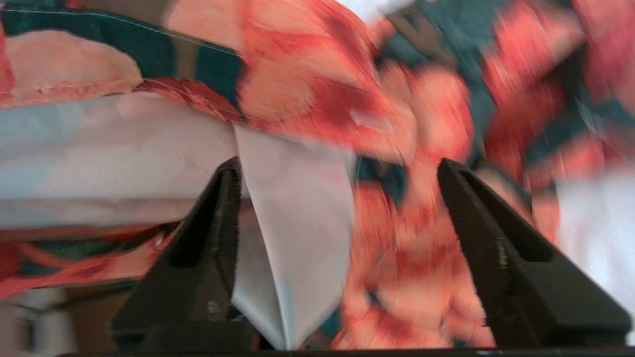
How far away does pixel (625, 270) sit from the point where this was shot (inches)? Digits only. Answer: 6.5
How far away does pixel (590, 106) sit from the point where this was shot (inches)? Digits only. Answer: 6.8
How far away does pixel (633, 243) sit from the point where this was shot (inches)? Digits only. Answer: 6.4
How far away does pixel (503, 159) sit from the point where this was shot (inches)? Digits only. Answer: 7.9
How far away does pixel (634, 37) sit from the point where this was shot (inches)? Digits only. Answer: 6.3
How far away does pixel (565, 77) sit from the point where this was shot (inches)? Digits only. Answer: 7.1
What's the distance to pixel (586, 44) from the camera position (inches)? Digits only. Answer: 6.8
